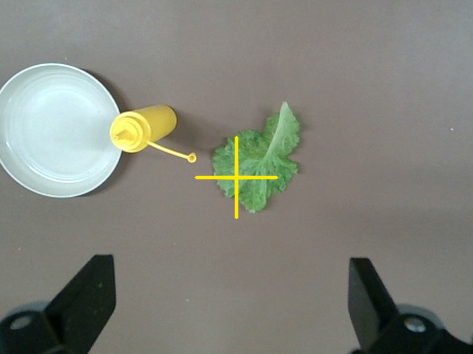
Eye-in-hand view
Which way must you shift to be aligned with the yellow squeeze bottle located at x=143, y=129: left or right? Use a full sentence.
Relative to the end effector, the yellow squeeze bottle located at x=143, y=129 falls on the left.

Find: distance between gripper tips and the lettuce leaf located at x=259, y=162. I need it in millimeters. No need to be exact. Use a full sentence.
Right now, the lettuce leaf located at x=259, y=162 is 423mm from the gripper tips.

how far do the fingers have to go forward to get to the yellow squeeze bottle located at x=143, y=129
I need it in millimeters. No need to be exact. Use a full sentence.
The along-axis distance from the fingertips to the yellow squeeze bottle located at x=143, y=129 works out to 295mm.

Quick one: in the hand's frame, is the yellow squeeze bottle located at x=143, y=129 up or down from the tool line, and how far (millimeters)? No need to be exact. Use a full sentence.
The up/down move of the end effector in its own frame that lines it up with the yellow squeeze bottle located at x=143, y=129 is 17mm up.

